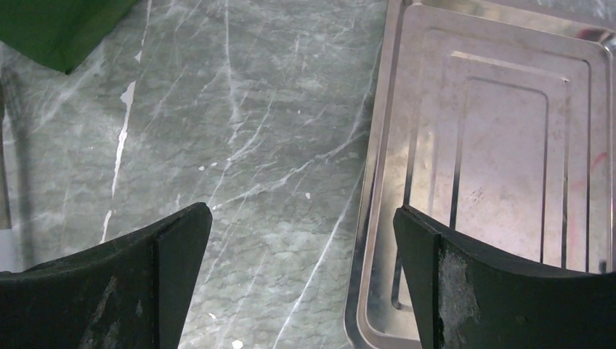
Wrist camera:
> If an object sitting exactly at the photo's centre swapped places with the metal tray @ [490, 145], which way would that object move, left or right?
right
> Pushing the metal tray @ [490, 145] from its right side in the image, would it travel toward the edge or the middle of the photo?
the middle
